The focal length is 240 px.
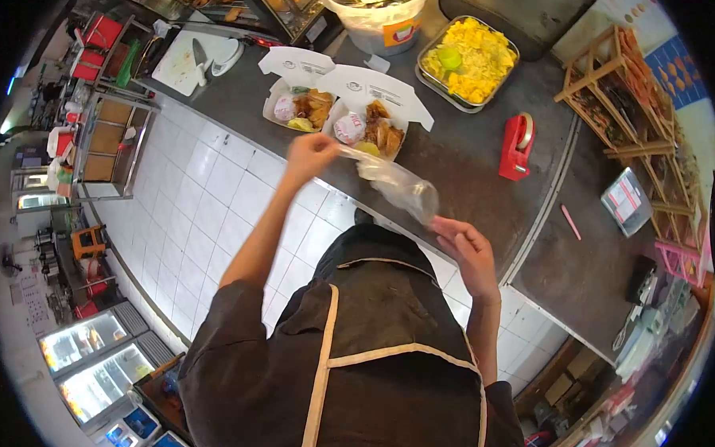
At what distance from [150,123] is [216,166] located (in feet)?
3.727

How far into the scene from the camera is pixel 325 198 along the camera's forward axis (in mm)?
1465

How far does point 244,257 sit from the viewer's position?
344mm

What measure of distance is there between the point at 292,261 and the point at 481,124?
1348 mm

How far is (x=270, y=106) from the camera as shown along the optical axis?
58.3cm

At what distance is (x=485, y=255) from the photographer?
0.347m

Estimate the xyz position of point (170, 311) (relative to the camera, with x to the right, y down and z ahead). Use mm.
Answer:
(-1927, 896, 1842)

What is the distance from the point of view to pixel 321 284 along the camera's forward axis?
37.3 cm

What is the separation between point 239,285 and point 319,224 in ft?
3.765

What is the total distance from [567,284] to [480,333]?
1.566 ft

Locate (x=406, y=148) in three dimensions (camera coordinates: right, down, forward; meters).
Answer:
(0.124, -0.191, 0.593)

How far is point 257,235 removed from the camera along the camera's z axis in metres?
0.352

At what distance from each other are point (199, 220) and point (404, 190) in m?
1.786

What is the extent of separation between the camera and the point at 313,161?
1.304 feet

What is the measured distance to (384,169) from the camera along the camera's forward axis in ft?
1.298

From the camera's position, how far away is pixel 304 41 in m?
0.522

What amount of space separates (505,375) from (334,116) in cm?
218.2

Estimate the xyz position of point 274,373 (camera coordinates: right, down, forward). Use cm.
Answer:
(-7.1, 12.8, 17.1)
